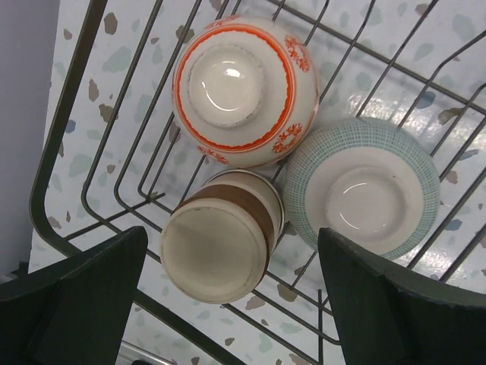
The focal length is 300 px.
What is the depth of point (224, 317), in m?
0.30
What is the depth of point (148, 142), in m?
0.28
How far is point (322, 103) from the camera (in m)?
0.24
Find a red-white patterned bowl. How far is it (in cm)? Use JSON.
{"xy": [245, 87], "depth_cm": 17.2}
